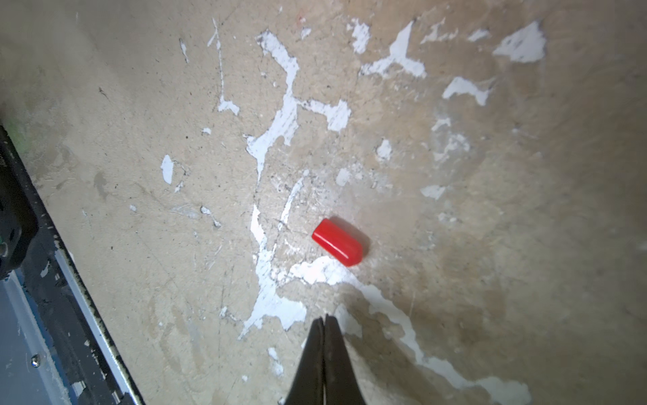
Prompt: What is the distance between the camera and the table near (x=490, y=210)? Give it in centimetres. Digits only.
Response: 8.8

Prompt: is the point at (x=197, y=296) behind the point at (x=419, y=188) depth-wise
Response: Yes

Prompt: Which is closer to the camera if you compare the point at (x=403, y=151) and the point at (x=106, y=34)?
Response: point at (x=403, y=151)

